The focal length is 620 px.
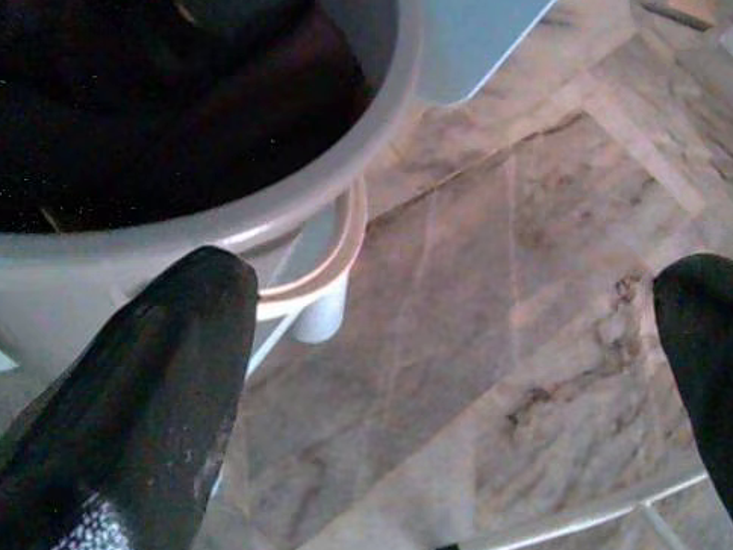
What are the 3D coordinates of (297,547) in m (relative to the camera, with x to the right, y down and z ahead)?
(-0.076, 0.304, 0.708)

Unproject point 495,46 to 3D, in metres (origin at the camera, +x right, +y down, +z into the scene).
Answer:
(0.087, -0.154, 0.399)

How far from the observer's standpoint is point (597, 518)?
693mm

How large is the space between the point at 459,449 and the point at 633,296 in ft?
1.282

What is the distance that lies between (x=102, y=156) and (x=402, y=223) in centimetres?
67.9

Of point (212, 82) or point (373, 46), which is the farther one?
point (373, 46)

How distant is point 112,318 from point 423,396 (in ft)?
2.486

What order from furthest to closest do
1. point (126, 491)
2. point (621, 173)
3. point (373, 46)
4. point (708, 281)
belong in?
point (621, 173) → point (373, 46) → point (708, 281) → point (126, 491)

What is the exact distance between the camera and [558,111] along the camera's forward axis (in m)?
1.075

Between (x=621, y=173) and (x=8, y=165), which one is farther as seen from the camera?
(x=621, y=173)

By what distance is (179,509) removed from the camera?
0.076 meters

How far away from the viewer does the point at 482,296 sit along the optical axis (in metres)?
0.888

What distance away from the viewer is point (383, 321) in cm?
83.7

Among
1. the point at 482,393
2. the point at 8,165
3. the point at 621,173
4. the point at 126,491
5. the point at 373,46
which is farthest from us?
the point at 621,173

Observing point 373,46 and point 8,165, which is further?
point 373,46

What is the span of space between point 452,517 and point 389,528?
0.261ft

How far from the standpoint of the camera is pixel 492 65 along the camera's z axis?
410 millimetres

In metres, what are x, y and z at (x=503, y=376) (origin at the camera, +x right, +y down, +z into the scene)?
(0.191, 0.141, 0.849)

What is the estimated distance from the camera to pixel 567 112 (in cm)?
107.8

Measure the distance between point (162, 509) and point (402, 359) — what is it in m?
0.759

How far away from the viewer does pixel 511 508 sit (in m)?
0.780

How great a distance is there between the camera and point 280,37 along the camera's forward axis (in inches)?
10.00

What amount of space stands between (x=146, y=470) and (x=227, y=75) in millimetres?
213
